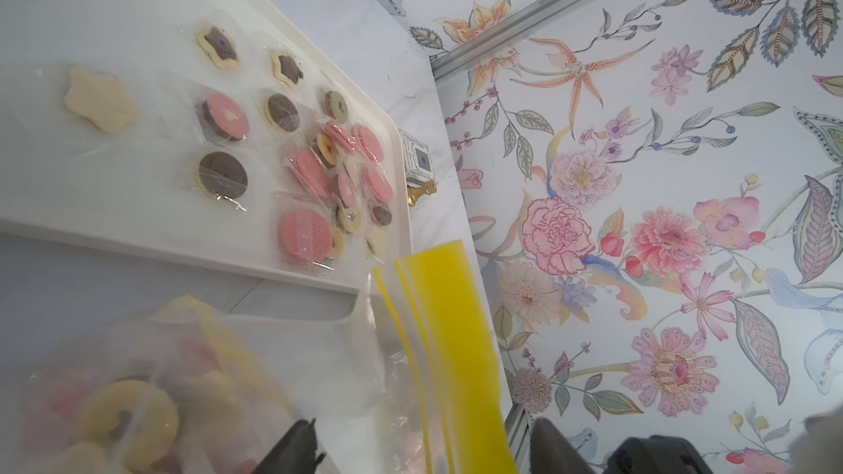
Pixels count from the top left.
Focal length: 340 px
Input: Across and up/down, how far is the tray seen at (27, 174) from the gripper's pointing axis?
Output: Move the gripper 17.7 cm left and 4.8 cm up.
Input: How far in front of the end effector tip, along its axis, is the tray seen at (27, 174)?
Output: Roughly 8.6 cm ahead of the tips.
